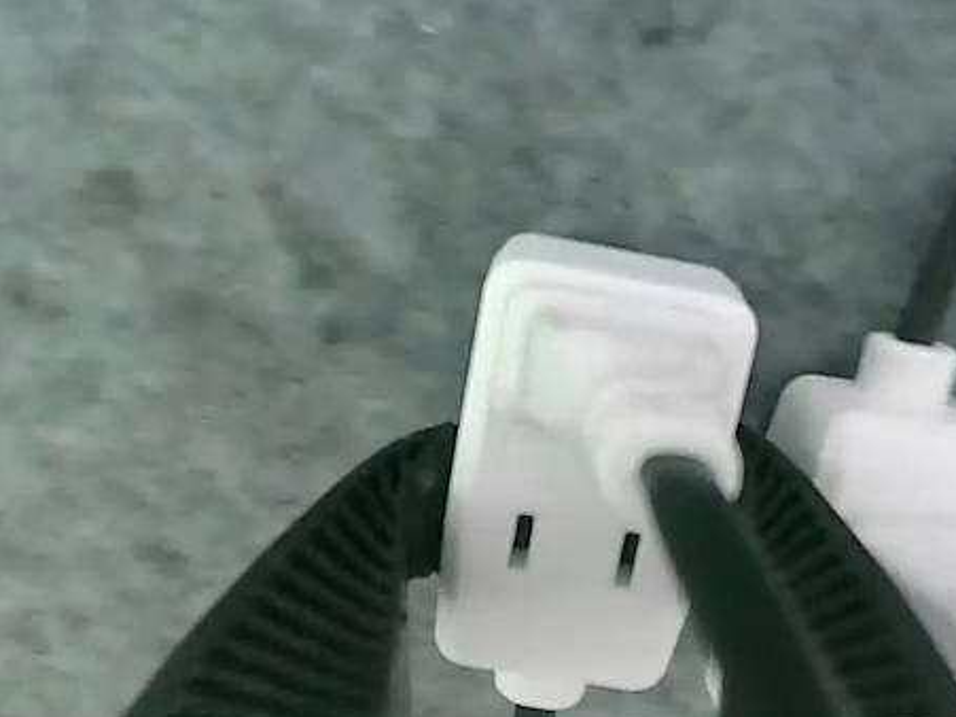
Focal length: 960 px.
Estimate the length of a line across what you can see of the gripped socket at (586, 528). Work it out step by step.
True size ~ 5.9 cm
Edge pixels: (555, 709), (634, 253)
Apparent size = sqrt((634 - 555)**2 + (709 - 253)**2) = 463 px
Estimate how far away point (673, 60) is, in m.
0.118
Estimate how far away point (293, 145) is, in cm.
11.8
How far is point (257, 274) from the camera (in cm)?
12.3
